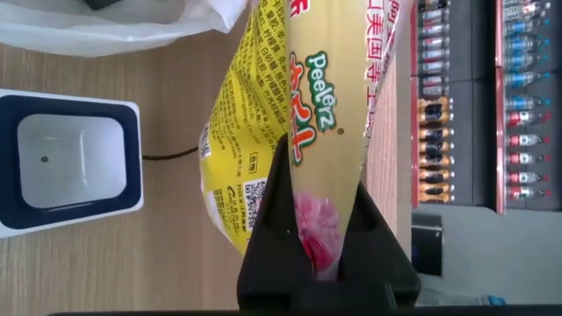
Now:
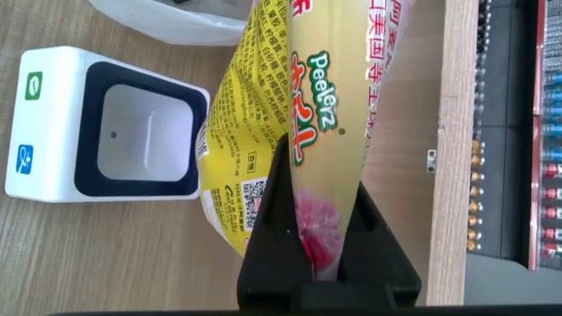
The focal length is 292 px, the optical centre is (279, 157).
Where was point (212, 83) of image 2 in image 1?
[149, 86]
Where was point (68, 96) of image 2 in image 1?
out of view
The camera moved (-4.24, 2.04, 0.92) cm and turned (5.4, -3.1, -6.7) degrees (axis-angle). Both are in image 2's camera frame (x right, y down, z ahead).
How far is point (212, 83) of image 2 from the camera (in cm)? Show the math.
Same point in image 1: (149, 86)
Lens distortion: small
Corrected for the turn = (149, 86) rotated by (-5.4, 3.1, 6.7) degrees = (177, 103)
Shift in x = 177 - 212 = -35 px
Pixels from centre = 177 - 279 = -102 px
Depth = (focal length * move right - pixels from centre * move ahead) / shift = (292 * (-4.24) - (-102) * 0.92) / (-35) = (-1238.08 - (-93.84)) / (-35) = -1144.24 / (-35) = 32.7 cm
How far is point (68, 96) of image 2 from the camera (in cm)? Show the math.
Same point in image 1: out of view, so can't triangulate
Estimated depth ~ 17.4 cm
